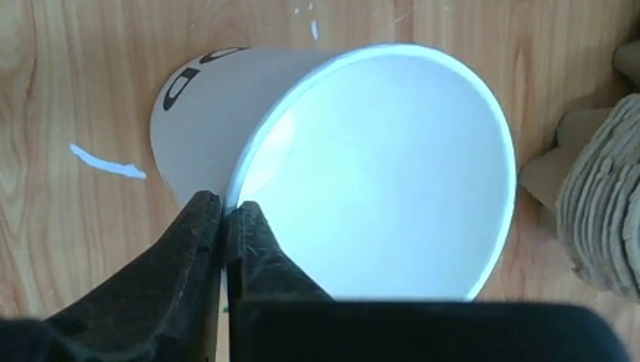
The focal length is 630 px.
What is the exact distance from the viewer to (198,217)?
12.4 centimetres

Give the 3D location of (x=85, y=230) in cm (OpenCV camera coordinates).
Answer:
(-9.0, 1.9, 23.6)

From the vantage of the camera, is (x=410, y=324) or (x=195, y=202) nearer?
(x=410, y=324)

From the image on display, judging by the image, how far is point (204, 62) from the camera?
0.229 m

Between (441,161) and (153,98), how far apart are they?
0.113 meters

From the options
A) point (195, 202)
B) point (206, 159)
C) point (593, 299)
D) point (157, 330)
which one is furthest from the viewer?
point (593, 299)

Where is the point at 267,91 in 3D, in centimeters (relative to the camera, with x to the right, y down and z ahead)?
(-1.3, -2.2, 15.2)

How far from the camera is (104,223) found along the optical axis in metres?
0.240

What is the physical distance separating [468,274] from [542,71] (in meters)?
0.240

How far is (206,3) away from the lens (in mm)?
239

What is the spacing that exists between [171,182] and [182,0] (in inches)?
2.91

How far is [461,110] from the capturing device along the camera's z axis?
0.177m

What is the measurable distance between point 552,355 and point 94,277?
0.769 feet

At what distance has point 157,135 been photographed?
226 millimetres

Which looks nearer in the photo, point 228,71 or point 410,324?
point 410,324

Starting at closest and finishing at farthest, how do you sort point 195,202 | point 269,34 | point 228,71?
1. point 195,202
2. point 228,71
3. point 269,34

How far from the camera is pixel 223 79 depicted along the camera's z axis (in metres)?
0.191

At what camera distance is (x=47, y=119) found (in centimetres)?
21.4

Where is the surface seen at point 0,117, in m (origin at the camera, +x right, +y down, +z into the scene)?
(-0.109, -0.021, 0.204)

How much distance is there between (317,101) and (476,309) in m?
0.181

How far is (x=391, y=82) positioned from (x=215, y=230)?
82 mm

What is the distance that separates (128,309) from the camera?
8.0 cm
